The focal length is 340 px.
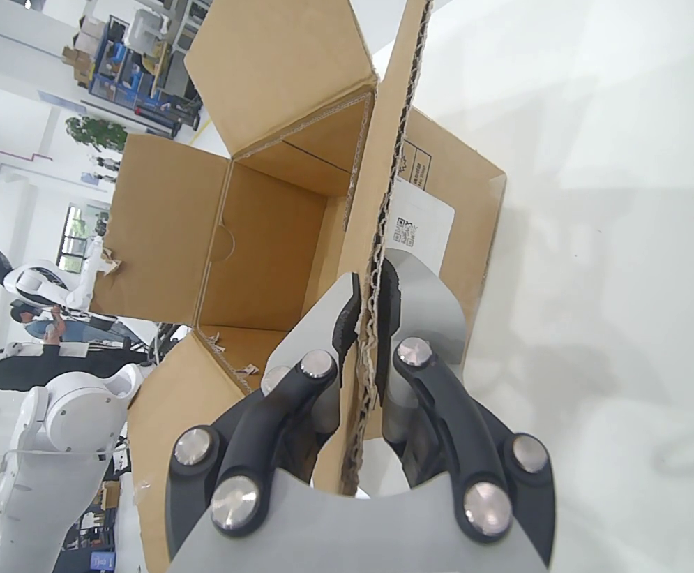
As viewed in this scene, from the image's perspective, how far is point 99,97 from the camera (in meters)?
4.942

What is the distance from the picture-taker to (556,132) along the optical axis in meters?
0.254

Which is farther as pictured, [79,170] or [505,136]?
[79,170]

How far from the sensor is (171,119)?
510.1 cm

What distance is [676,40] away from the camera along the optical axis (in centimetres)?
18.9

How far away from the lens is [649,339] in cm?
19.3

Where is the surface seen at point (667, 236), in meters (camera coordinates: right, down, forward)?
(0.204, -0.031, 0.189)

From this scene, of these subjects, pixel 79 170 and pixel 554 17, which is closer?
pixel 554 17

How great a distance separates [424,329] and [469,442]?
1.52 inches

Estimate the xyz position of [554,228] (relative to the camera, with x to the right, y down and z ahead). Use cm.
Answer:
(16.3, -4.5, 24.9)

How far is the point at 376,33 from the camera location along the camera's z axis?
1616 mm

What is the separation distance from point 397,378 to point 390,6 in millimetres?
2037

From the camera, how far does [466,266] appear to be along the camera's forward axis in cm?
26.2

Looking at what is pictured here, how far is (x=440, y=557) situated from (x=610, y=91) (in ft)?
1.036

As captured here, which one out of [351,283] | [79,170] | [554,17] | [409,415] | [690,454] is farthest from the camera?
[79,170]

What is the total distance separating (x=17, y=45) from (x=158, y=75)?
7.113ft

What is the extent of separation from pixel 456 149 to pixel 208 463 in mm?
230

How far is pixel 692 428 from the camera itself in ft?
0.557

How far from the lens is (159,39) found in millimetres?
4337

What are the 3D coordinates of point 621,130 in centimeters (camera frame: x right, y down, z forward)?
(19.8, -11.3, 21.6)

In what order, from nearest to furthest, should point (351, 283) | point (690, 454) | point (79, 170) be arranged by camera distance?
point (351, 283), point (690, 454), point (79, 170)

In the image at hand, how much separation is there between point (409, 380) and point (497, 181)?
0.250 meters

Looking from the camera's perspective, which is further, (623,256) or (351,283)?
(623,256)
